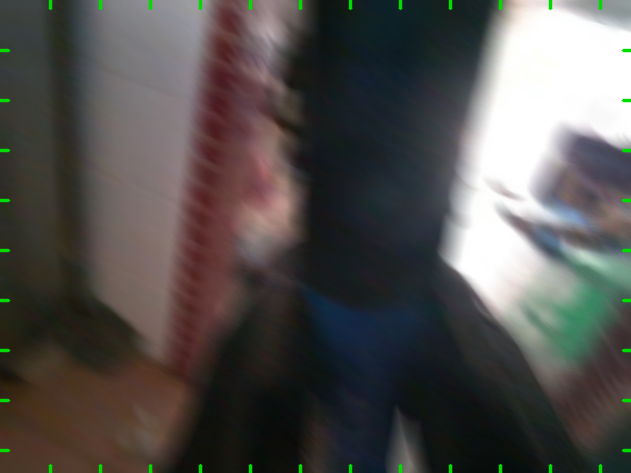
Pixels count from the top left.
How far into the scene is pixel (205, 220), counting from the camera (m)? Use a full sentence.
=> Pixel (205, 220) has a depth from the camera of 0.90 metres.
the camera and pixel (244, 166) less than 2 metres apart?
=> Yep.
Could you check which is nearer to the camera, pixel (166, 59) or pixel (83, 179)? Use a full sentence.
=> From the camera's viewpoint, the closer of pixel (166, 59) and pixel (83, 179) is pixel (166, 59).
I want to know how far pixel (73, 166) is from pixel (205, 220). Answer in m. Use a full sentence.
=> The distance of pixel (73, 166) from pixel (205, 220) is about 0.35 metres.
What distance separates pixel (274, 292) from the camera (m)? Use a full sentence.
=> The z-distance from the camera to pixel (274, 292) is 0.07 metres.
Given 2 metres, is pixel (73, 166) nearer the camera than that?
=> Yep.
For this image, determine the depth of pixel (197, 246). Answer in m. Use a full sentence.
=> Measured from the camera, pixel (197, 246) is 0.92 metres away.
